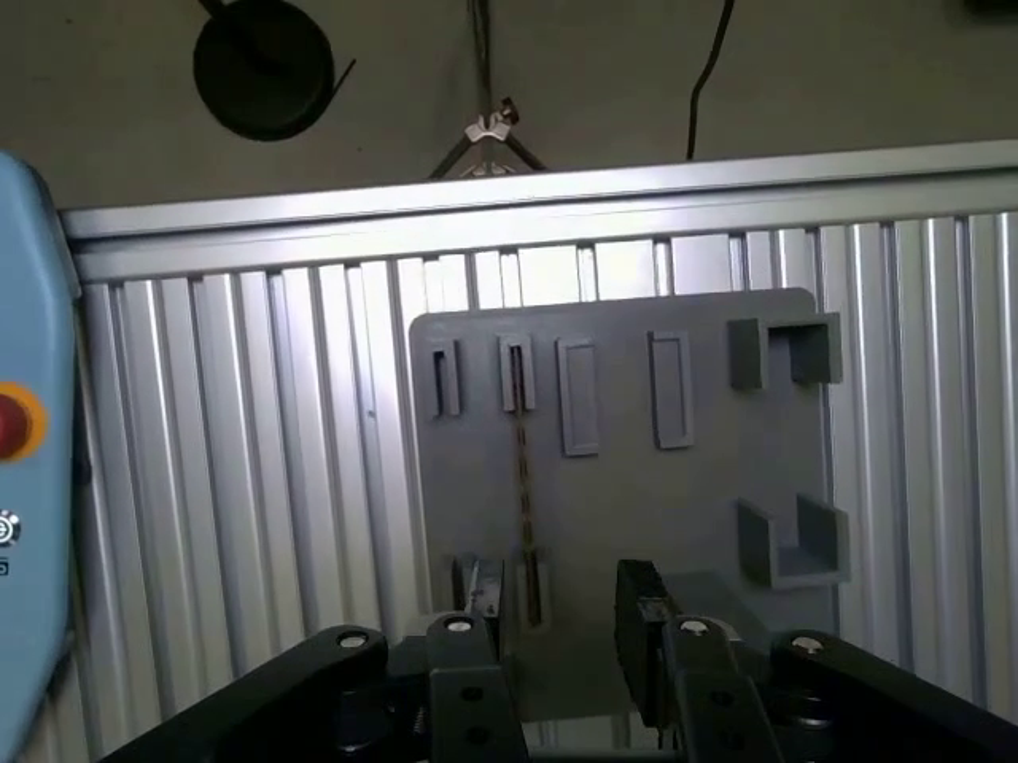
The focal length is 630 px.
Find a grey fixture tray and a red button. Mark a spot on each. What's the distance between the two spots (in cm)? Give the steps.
Grey fixture tray: pixel (673, 412), depth ≈ 31.2 cm
Red button: pixel (16, 422), depth ≈ 27.7 cm
Gap across the image ≈ 30.1 cm
Depth gap = 31.2 - 27.7 = 3.5 cm
Distance = √(gap across the image² + depth gap²) = √(30.1² + 3.5²) = 30.3 cm
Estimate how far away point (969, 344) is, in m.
0.329
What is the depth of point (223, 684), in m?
0.327
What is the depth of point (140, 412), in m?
0.318
